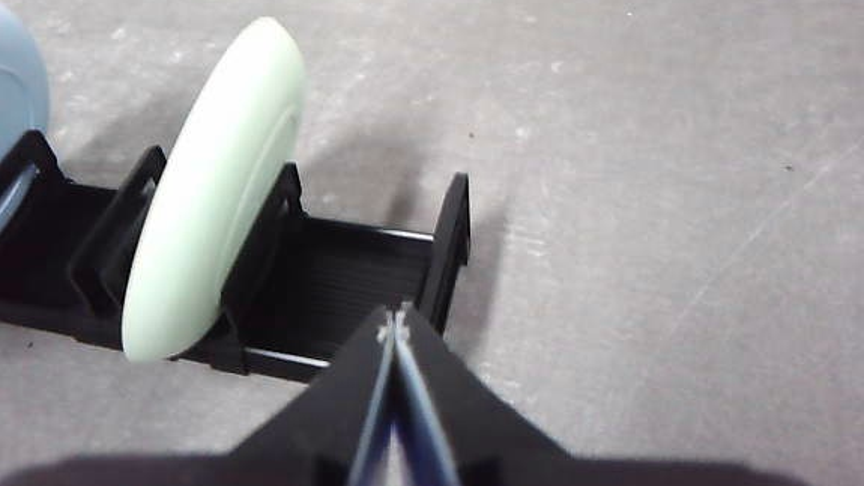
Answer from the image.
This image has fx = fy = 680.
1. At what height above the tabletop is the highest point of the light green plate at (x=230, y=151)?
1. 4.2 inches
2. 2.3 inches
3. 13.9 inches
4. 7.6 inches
4
